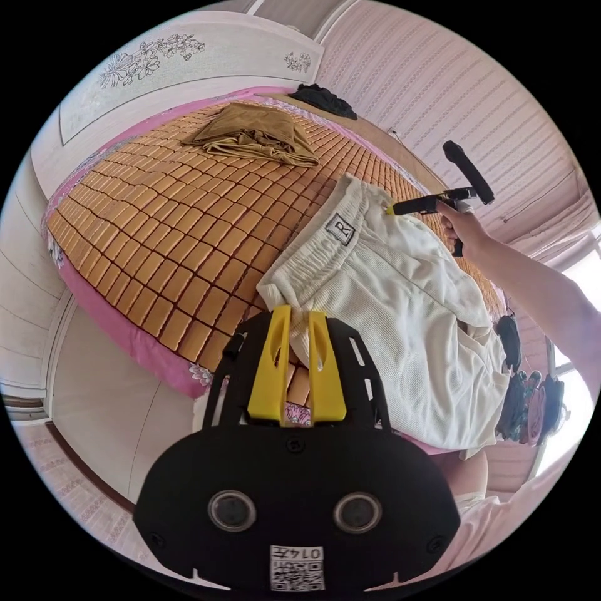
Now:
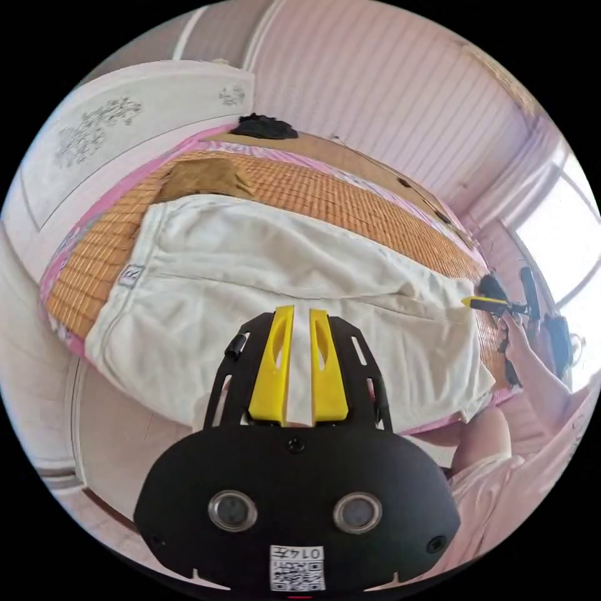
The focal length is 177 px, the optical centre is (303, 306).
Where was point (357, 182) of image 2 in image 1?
[411, 180]
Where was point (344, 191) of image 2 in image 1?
[400, 183]
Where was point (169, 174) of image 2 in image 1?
[220, 113]
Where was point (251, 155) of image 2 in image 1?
[310, 120]
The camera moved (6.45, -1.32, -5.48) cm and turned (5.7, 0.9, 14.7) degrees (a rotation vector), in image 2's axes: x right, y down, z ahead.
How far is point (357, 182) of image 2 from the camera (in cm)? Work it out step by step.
Same point in image 1: (411, 180)
Lens distortion: too large to triangulate
Depth by eye ≈ 69.7 cm
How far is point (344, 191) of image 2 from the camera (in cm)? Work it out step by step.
Same point in image 1: (400, 183)
Lens distortion: too large to triangulate
Depth by eye ≈ 59.0 cm
